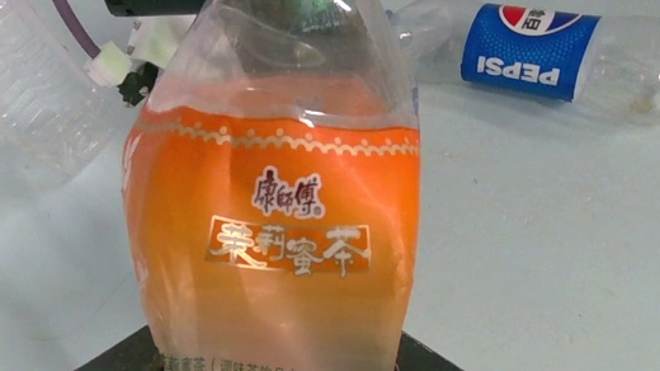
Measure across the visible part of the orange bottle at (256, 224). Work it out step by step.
Real span ≈ 4.3 cm
Edges: (128, 224), (416, 224)
Span in the image = 416 - 128 = 288 px
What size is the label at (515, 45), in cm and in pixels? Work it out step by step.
Real span ≈ 7.4 cm
Edges: (468, 36), (582, 58)
Span in the image = √((582 - 468)² + (58 - 36)²) = 116 px
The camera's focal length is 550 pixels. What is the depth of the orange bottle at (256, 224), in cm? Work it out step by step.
Distance from the camera = focal length · real span / span in the image = 550 · 4.3 / 288 = 8.2 cm
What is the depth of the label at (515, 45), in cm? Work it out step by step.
Distance from the camera = focal length · real span / span in the image = 550 · 7.4 / 116 = 35.1 cm
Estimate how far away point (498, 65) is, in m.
0.369
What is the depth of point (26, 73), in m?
0.405
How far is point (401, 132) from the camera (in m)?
0.085
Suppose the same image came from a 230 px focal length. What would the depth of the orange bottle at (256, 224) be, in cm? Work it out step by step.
Distance from the camera = focal length · real span / span in the image = 230 · 4.3 / 288 = 3.4 cm
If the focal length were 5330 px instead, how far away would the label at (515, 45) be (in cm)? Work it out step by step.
Distance from the camera = focal length · real span / span in the image = 5330 · 7.4 / 116 = 340.0 cm
